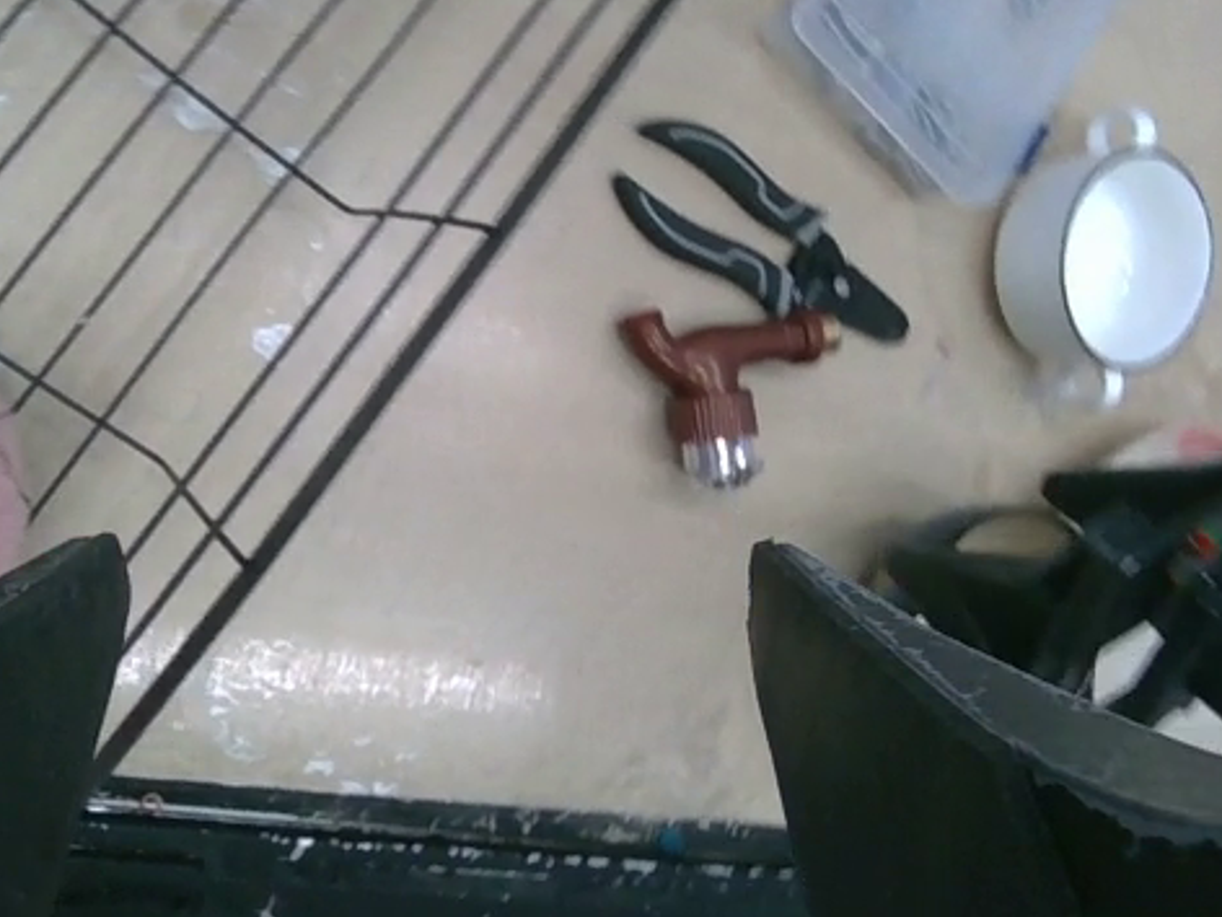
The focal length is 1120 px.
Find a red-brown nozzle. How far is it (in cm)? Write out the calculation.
Location: (697, 361)
Endpoints: (728, 328), (730, 442)
Size in pixels = √((730 − 728)² + (442 − 328)²) = 114 px
Real size ≈ 5.1 cm
Distance from the camera = focal length × real size ÷ size in pixels = 1120 × 5.1 ÷ 114 = 50.1 cm
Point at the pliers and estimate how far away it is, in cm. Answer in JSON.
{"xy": [819, 283], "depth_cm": 52.8}
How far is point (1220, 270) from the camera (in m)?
0.65
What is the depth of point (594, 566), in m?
0.51
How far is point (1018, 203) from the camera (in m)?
0.56
